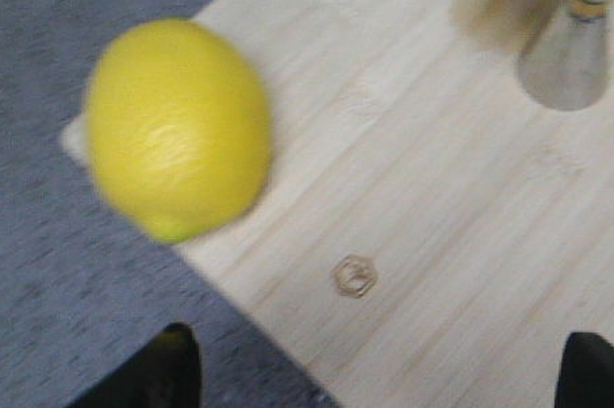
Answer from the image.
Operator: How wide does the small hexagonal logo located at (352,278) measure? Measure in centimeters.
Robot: Looks like 1.7 centimeters.
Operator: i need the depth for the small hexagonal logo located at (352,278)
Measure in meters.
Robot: It's roughly 0.262 meters from the lens.
